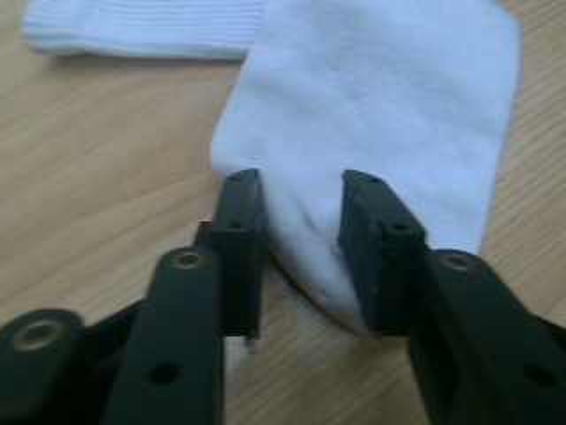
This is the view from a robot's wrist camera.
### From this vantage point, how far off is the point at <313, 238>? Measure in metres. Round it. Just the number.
0.10

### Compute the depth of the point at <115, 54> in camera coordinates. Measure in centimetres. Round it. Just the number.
14

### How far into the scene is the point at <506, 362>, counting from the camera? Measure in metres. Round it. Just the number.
0.05

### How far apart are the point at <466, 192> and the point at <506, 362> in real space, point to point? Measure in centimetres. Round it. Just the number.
6

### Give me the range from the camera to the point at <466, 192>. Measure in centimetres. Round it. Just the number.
10

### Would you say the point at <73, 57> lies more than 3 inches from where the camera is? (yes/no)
Yes

